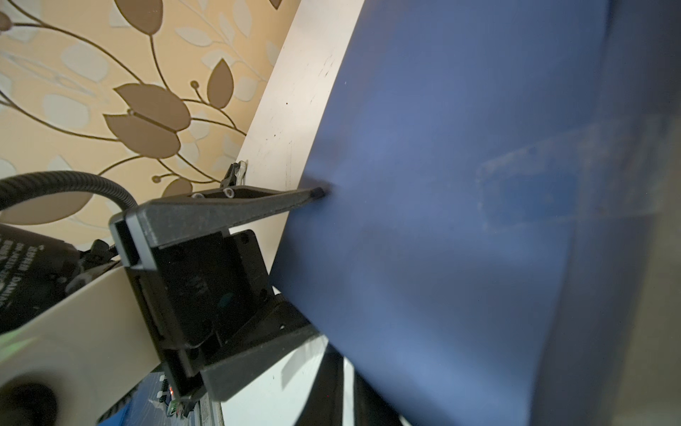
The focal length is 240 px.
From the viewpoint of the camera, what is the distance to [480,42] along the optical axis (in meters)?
0.071

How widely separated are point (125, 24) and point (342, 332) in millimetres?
728

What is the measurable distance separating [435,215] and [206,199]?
4.11 inches

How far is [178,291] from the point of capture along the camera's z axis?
120 mm

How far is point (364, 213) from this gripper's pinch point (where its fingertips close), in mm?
50

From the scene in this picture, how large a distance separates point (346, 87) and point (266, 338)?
133 millimetres

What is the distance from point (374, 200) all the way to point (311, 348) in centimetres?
16.9

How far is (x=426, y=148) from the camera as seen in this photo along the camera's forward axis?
3.06 inches

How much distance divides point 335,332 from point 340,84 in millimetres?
123

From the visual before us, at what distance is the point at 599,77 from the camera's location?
48 mm

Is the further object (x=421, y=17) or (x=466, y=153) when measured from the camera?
(x=421, y=17)

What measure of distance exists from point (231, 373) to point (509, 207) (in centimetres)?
14.1

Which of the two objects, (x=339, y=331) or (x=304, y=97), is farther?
(x=304, y=97)

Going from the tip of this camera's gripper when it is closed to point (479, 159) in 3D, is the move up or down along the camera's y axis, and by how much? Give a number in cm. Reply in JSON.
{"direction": "up", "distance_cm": 6.2}

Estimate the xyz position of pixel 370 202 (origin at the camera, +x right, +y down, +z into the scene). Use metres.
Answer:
(0.010, -0.002, 0.094)

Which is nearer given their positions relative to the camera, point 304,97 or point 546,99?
point 546,99

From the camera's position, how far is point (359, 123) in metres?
0.116

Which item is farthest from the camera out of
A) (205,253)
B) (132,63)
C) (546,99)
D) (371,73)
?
(132,63)

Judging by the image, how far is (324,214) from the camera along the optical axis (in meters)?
0.118

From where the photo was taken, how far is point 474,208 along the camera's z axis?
6.0 cm

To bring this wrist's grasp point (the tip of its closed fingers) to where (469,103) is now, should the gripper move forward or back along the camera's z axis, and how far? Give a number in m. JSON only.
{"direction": "back", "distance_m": 0.026}

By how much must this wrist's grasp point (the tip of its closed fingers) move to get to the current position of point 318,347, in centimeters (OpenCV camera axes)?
(-2.3, 5.8, 10.7)

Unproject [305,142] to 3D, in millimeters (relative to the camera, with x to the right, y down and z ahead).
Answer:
(-55, -86, 332)

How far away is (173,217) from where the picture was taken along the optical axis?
107 millimetres

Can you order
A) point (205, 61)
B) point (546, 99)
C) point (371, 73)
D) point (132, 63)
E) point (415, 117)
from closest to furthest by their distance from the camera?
1. point (546, 99)
2. point (415, 117)
3. point (371, 73)
4. point (132, 63)
5. point (205, 61)

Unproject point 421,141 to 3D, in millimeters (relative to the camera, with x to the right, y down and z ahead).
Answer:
(26, -21, 80)

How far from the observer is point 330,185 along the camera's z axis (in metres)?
0.121
